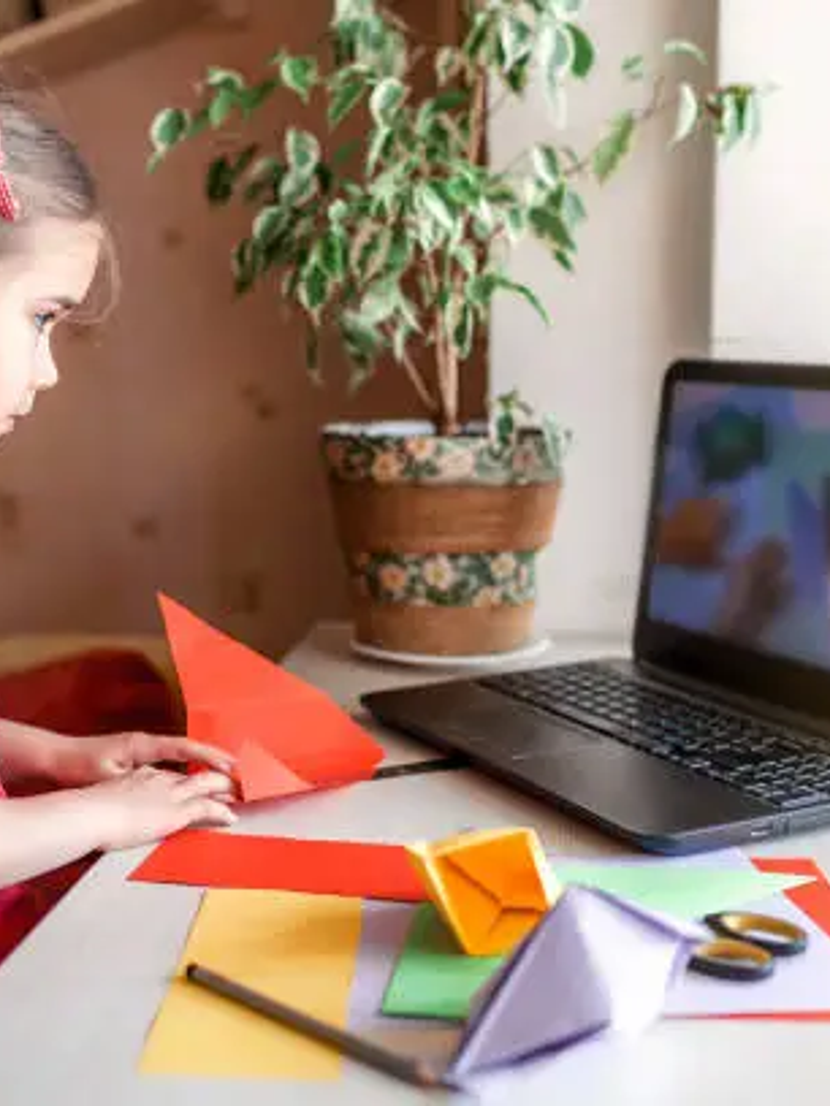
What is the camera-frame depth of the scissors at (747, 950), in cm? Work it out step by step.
Edges: (703, 923), (808, 937)
True size parallel to the image plane ≈ 5.0 cm
Size in pixels = √((808 - 703)² + (937 - 923)²) = 106 px
Focal length ≈ 1580 px
Distance = focal length × true size / size in pixels = 1580 × 5.0 / 106 = 74.5 cm
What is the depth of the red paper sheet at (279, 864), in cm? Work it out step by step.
Edges: (137, 866), (426, 888)
True size parallel to the image plane ≈ 16.0 cm
Size in pixels = √((426 - 137)² + (888 - 866)²) = 290 px
Distance = focal length × true size / size in pixels = 1580 × 16.0 / 290 = 87.2 cm
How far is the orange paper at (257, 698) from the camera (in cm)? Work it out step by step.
Edges: (161, 616), (384, 754)
True size parallel to the image plane ≈ 17.9 cm
Size in pixels = √((384 - 161)² + (754 - 616)²) = 262 px
Distance = focal length × true size / size in pixels = 1580 × 17.9 / 262 = 107.9 cm
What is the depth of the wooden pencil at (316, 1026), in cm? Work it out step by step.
Edges: (184, 972), (450, 1088)
True size parallel to the image plane ≈ 12.2 cm
Size in pixels = √((450 - 184)² + (1088 - 972)²) = 290 px
Distance = focal length × true size / size in pixels = 1580 × 12.2 / 290 = 66.5 cm
